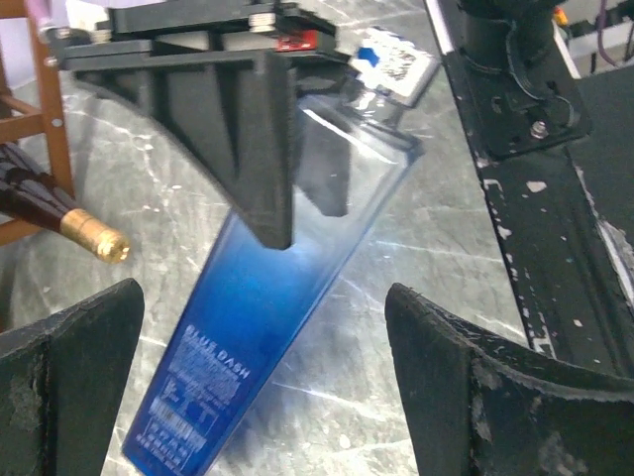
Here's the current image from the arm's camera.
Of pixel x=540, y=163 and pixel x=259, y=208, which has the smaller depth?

Comparing how far pixel x=540, y=163 and pixel x=259, y=208 are from the camera, the nearer is pixel x=259, y=208.

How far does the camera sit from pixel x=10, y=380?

The picture puts pixel x=10, y=380 at a depth of 71 mm.

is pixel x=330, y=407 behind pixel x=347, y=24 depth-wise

no

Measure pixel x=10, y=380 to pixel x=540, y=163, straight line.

The real-world distance between pixel x=10, y=380 and pixel x=540, y=163 is approximately 351 mm.

